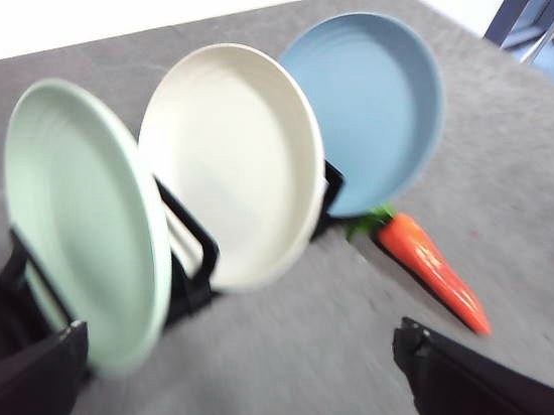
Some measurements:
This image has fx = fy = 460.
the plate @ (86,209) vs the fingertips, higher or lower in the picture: higher
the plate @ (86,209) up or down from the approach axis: down
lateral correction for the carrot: right 161 mm
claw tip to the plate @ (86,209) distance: 251 mm
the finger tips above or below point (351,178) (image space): below
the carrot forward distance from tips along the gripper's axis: 342 mm
